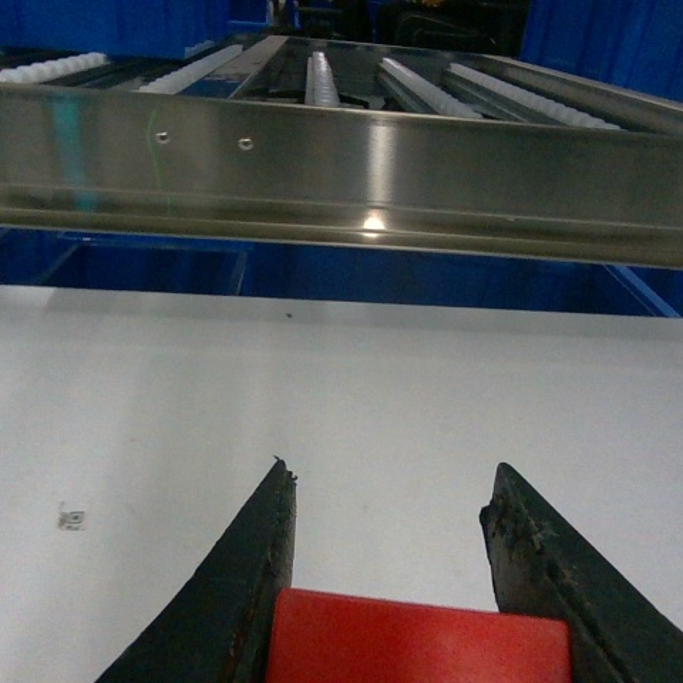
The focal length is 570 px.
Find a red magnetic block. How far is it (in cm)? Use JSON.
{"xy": [342, 639], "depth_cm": 6.4}
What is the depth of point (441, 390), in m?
0.45
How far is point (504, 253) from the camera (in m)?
0.46
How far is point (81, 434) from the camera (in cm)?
38.2
